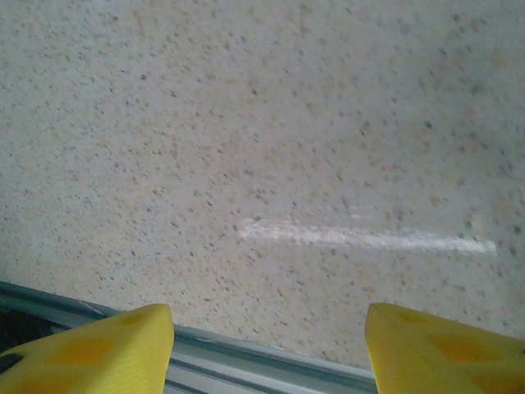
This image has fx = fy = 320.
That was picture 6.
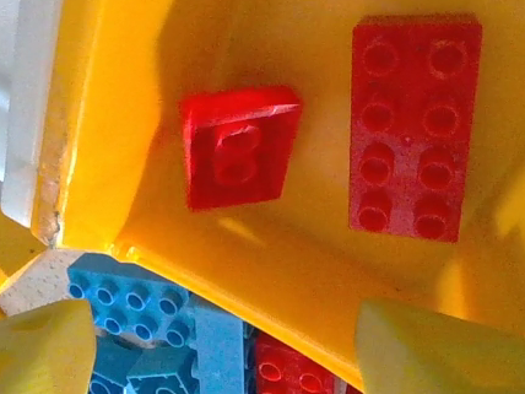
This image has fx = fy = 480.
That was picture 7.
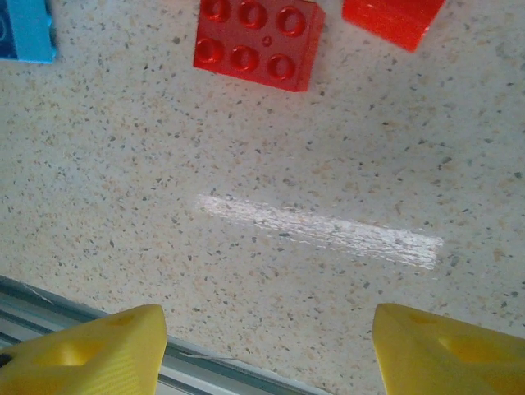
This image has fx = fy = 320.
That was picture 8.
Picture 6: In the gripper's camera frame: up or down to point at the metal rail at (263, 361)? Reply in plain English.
Shift down.
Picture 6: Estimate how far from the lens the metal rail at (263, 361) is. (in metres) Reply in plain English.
Roughly 0.235 metres from the viewpoint.
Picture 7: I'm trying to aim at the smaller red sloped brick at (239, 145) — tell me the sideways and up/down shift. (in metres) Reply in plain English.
You'd go 0.005 metres to the right and 0.010 metres up.
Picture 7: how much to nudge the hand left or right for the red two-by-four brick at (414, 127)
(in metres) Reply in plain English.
0.052 metres to the right, more or less.
